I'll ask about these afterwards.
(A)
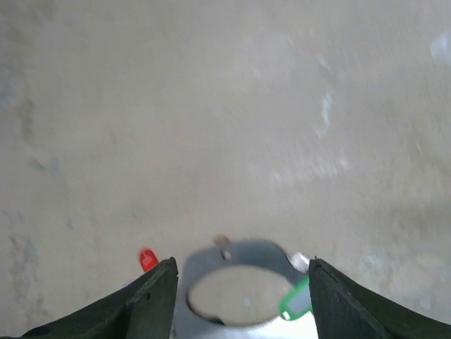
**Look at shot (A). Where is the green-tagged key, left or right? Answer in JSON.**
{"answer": "right"}

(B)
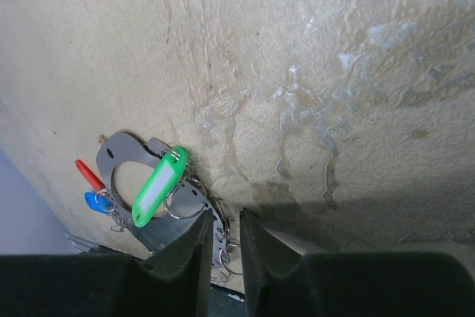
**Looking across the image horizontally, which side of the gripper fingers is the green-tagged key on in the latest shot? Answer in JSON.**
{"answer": "left"}

